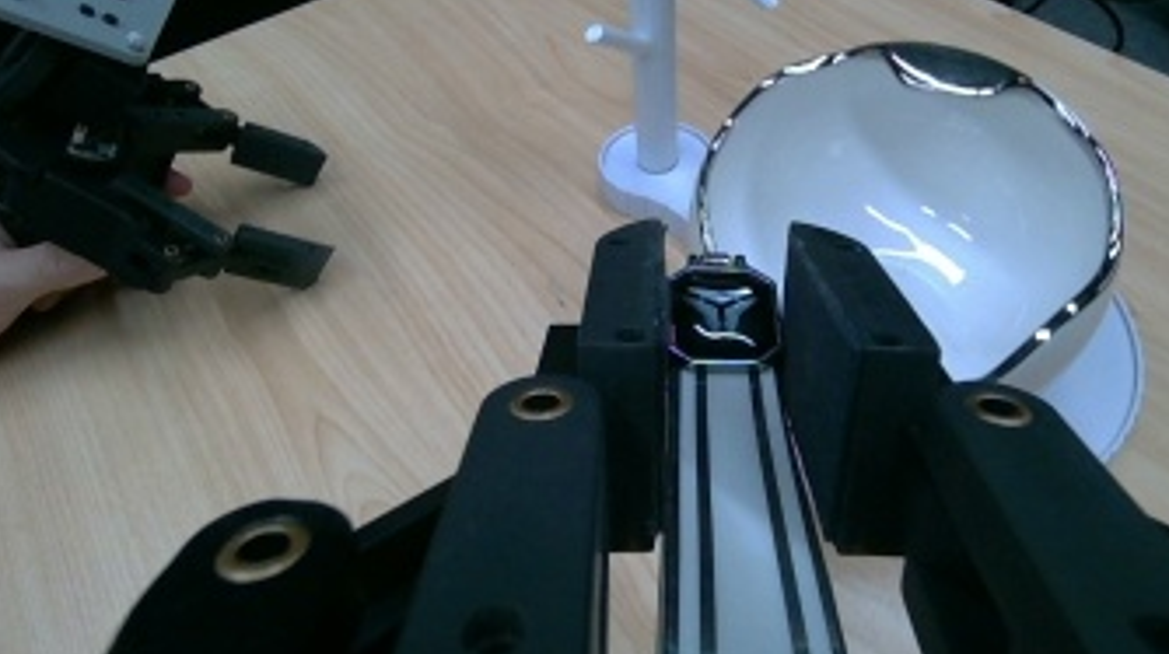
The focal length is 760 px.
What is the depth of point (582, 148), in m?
0.407
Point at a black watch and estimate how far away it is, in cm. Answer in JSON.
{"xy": [719, 320], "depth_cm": 11.3}
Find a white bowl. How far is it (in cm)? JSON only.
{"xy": [953, 194], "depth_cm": 29.2}
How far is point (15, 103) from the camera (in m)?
0.268
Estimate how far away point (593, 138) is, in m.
0.412
